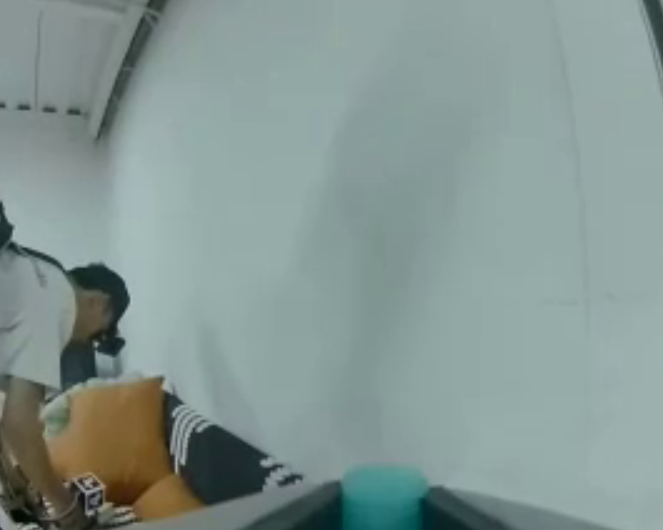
Query: For pixel (399, 321) and pixel (621, 38), which is farther from the camera?
Result: Pixel (399, 321).
Query: For pixel (476, 218) and pixel (188, 316), whose distance to the camera is larger?
Result: Pixel (188, 316).
Query: depth from camera for pixel (63, 183)
[inches]
Result: 121.1 in.
Query: How far is it from pixel (476, 218) over to pixel (188, 316)? [inches]
Result: 42.5 in.
Query: How much extra depth does pixel (213, 28) have over pixel (243, 8)? [inches]
Result: 7.3 in.
